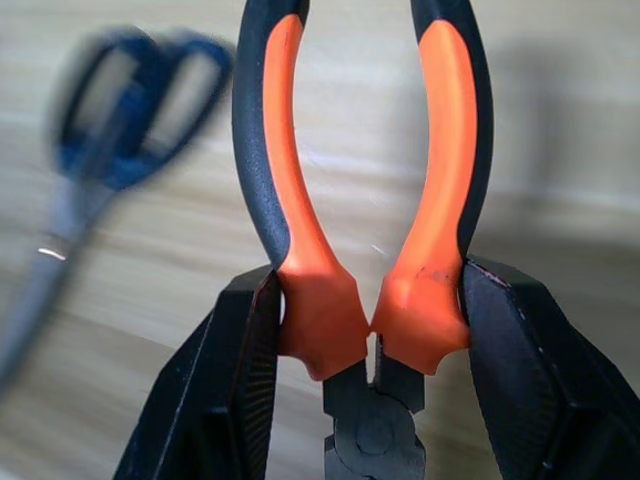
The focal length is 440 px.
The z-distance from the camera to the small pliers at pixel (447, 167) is 3 inches.
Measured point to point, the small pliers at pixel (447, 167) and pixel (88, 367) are 6 inches apart.
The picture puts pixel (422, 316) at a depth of 3 inches.
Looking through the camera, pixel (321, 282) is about 3 inches away.
